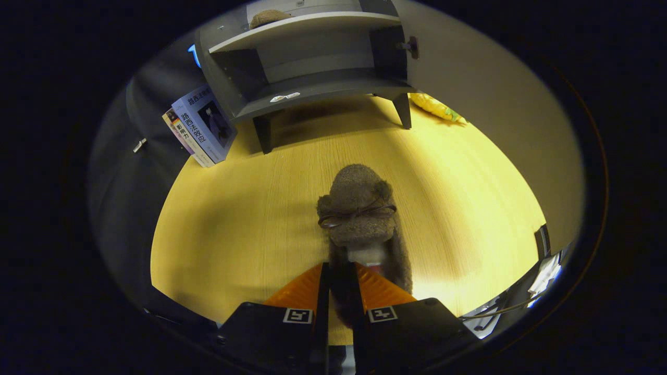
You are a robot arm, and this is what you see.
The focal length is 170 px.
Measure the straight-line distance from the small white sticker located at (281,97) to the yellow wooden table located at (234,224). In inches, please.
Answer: 10.7
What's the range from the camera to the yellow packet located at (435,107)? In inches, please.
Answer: 12.8
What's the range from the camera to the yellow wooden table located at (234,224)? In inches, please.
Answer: 10.0
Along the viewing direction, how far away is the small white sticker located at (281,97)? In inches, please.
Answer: 9.8
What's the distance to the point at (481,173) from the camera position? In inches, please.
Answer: 10.1
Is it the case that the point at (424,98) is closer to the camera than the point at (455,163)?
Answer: No.
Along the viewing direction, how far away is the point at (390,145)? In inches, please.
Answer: 12.3
